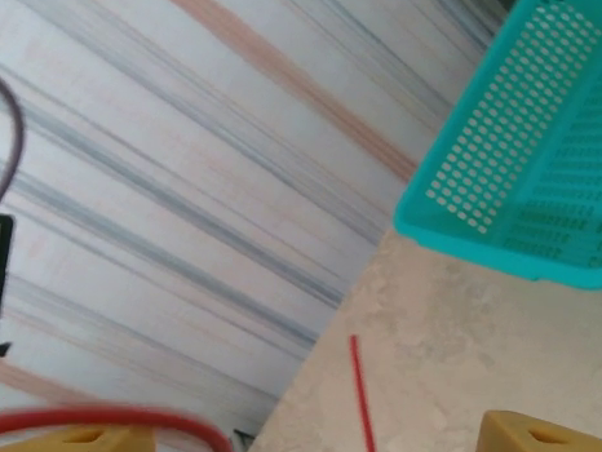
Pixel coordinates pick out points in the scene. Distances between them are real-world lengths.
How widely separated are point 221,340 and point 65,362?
208 mm

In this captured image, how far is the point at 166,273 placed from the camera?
0.69 metres

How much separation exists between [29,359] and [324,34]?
579mm

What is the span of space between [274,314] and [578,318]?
441 mm

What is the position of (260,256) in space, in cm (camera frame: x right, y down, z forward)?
(-5.8, 4.4, 72.9)

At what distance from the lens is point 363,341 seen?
617mm

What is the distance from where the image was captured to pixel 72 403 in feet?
2.23

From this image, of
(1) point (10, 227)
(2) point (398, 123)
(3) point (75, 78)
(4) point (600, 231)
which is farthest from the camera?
(2) point (398, 123)

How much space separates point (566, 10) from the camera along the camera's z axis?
0.53m

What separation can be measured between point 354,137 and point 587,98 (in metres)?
0.31

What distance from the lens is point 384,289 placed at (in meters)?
0.64

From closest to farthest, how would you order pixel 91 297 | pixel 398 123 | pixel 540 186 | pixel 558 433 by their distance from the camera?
1. pixel 558 433
2. pixel 540 186
3. pixel 91 297
4. pixel 398 123

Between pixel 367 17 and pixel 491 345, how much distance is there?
481 mm

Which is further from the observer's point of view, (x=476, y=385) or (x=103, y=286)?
(x=103, y=286)

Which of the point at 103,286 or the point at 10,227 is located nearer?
the point at 10,227

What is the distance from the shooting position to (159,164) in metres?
0.66

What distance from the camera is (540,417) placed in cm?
38.3

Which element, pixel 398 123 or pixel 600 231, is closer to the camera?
pixel 600 231

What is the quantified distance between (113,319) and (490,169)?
1.660 feet

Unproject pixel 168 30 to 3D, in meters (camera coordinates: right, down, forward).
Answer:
(-0.162, -0.239, 0.636)

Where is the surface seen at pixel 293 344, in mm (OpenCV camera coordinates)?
(-11, 181, 770)

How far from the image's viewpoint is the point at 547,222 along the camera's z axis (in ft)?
1.56

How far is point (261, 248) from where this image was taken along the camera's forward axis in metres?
0.73
